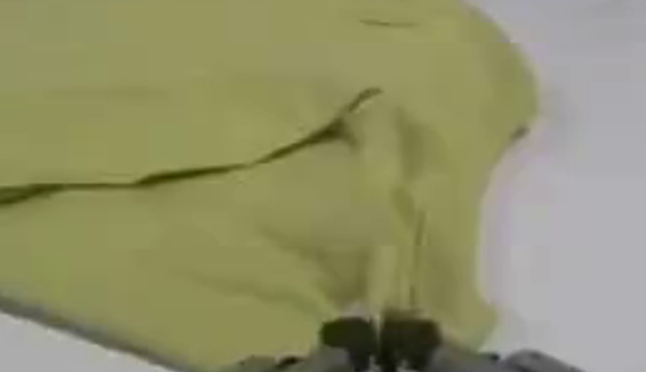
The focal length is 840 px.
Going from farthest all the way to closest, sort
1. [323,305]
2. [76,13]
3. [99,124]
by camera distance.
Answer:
1. [76,13]
2. [99,124]
3. [323,305]

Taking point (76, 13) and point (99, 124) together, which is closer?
point (99, 124)

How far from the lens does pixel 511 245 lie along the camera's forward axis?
274 mm

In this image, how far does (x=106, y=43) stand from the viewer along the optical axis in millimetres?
395

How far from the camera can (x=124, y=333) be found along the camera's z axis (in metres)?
0.228

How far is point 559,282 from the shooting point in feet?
0.846

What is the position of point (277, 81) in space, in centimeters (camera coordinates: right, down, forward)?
(-1.9, -4.4, 34.9)

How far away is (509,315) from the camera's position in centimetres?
24.4

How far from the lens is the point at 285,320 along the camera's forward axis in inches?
9.29

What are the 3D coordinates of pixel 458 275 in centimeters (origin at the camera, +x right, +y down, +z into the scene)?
(4.1, 2.6, 24.8)

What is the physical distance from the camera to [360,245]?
0.257 meters

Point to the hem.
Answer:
(388, 272)

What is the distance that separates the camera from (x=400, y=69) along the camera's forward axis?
0.382 m

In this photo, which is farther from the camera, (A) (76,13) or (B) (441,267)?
(A) (76,13)

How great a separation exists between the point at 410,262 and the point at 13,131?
16.0 cm

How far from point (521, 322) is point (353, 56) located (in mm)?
187

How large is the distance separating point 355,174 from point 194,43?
5.62 inches

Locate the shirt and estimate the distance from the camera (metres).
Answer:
(49, 109), 0.329 metres

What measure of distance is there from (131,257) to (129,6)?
22.0 centimetres
